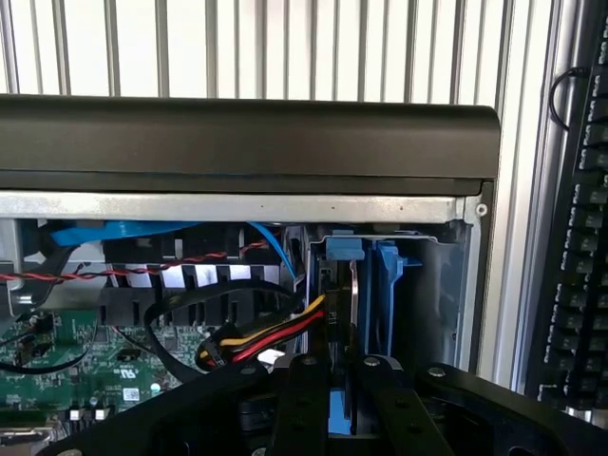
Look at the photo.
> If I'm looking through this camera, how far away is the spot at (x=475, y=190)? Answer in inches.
Maybe 6.0 in.
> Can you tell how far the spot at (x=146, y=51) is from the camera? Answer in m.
About 0.303 m.
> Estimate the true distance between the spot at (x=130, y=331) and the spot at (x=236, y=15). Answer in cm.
Estimated: 27.6 cm.
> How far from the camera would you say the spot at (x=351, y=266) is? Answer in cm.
Close to 17.7 cm.
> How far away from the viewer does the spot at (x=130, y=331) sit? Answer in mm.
The depth is 313 mm.
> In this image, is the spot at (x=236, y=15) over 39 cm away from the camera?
No.
